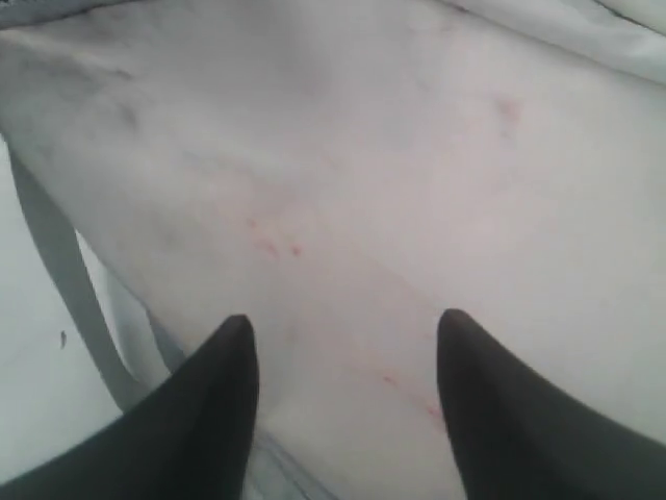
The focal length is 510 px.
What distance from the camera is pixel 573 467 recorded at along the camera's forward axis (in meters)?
0.060

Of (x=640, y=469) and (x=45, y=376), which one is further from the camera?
(x=45, y=376)

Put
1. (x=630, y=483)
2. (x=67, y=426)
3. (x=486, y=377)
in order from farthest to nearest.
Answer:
(x=67, y=426), (x=486, y=377), (x=630, y=483)

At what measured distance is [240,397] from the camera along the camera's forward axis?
0.105m

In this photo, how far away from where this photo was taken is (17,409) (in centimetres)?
35.5

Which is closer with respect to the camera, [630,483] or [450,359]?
[630,483]

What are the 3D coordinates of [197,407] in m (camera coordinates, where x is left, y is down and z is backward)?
(0.021, 0.028, -0.081)

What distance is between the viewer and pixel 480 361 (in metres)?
0.091

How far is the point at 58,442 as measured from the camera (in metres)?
0.339

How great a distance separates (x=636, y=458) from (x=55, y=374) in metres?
0.380

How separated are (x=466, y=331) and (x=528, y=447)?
3.7cm

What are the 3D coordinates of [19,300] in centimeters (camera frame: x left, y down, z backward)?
(23.2, 5.4, -38.4)

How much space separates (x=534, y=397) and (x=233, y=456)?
0.057 m

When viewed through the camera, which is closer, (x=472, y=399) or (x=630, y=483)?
(x=630, y=483)

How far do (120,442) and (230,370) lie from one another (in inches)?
1.08

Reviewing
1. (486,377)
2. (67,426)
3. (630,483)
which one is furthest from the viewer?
(67,426)

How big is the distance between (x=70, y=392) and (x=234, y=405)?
12.03 inches

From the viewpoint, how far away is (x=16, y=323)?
1.240 feet

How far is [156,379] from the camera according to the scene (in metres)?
0.342

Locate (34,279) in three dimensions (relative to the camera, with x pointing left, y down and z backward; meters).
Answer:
(0.222, 0.039, -0.388)

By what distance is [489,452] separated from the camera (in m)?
0.085

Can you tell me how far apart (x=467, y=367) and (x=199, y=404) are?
47mm

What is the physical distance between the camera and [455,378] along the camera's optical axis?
4.03 inches
